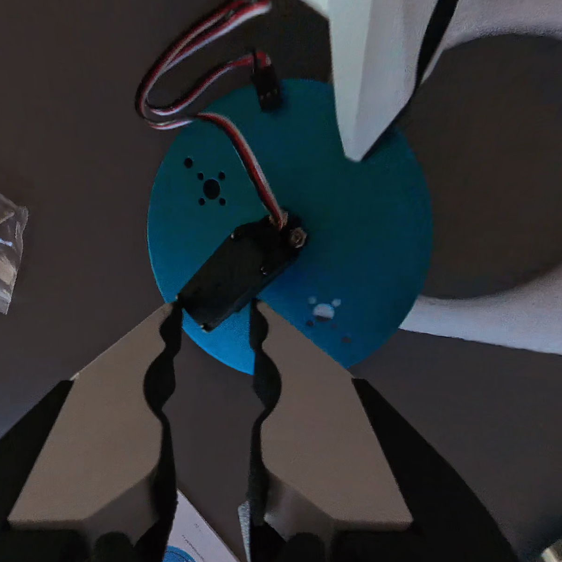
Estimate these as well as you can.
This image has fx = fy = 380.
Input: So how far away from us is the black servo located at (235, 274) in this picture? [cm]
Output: Close to 13.7 cm.
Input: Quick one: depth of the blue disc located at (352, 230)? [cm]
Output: Depth: 15.1 cm.
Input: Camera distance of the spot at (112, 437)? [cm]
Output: Roughly 6.9 cm.
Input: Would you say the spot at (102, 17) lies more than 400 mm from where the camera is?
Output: No
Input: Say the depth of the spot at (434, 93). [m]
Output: Approximately 0.160 m.
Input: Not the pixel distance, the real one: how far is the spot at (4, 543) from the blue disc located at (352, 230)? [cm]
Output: 13.7 cm or so.
